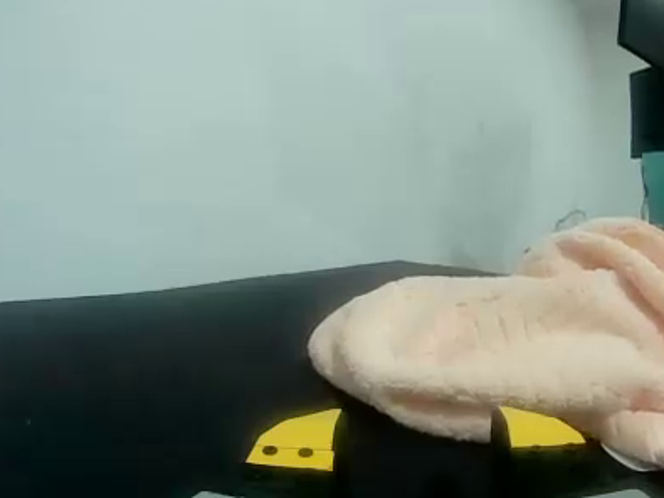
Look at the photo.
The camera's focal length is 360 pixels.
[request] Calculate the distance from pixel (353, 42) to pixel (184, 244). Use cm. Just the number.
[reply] 49.6
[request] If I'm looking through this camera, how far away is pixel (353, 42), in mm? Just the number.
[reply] 638
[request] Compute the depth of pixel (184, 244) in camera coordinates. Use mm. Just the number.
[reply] 532
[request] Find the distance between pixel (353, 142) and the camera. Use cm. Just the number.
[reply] 67.7
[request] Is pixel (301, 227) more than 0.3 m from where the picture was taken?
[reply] Yes.
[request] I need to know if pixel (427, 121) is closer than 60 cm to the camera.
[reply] No.
